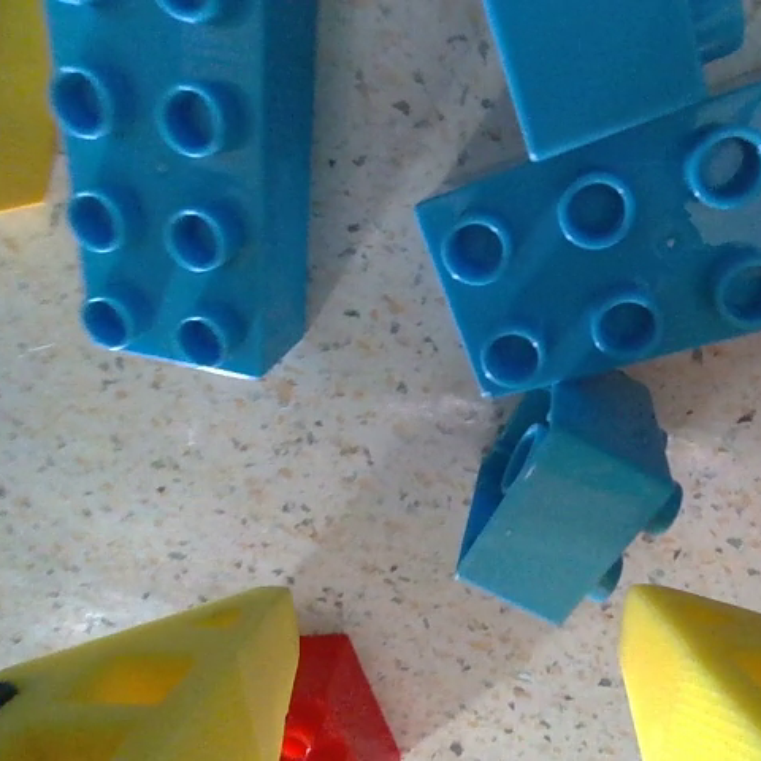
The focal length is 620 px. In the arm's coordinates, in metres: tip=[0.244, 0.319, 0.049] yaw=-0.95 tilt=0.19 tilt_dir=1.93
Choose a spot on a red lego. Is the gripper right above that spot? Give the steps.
Red lego: at (335, 717)
Where the gripper would land: (463, 590)
Gap right in the picture ≈ -0.033 m
Gap up in the picture ≈ -0.059 m
Picture right, in the arm's axes = (cos(yaw), sin(yaw)) = (cos(-0.95), sin(-0.95)) = (0.582, -0.813)
Picture up, in the arm's axes = (-sin(yaw), cos(yaw)) = (0.813, 0.582)
Move = gap right · picture right + gap up · picture up = -0.033 · (0.582, -0.813) + (-0.059) · (0.813, 0.582) = (-0.067, -0.008) m
Target = tip + move = (0.244, 0.319) + (-0.067, -0.008) = (0.177, 0.311) m
Distance to move = √((-0.067)² + (-0.008)²) = 0.067 m
Lined up (within 0.02 m)? 0.067 ≥ 0.02, so no
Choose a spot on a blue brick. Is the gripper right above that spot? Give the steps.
Blue brick: at (183, 99)
Where the gripper would land: (463, 590)
Gap right in the picture ≈ -0.040 m
Gap up in the picture ≈ 0.072 m
Picture right, in the arm's axes = (cos(yaw), sin(yaw)) = (cos(-0.95), sin(-0.95)) = (0.582, -0.813)
Picture up, in the arm's axes = (-sin(yaw), cos(yaw)) = (0.813, 0.582)
Move = gap right · picture right + gap up · picture up = -0.040 · (0.582, -0.813) + 0.072 · (0.813, 0.582) = (0.035, 0.074) m
Target = tip + move = (0.244, 0.319) + (0.035, 0.074) = (0.279, 0.393) m
Distance to move = √(0.035² + 0.074²) = 0.082 m
Lined up (within 0.02 m)? 0.082 ≥ 0.02, so no
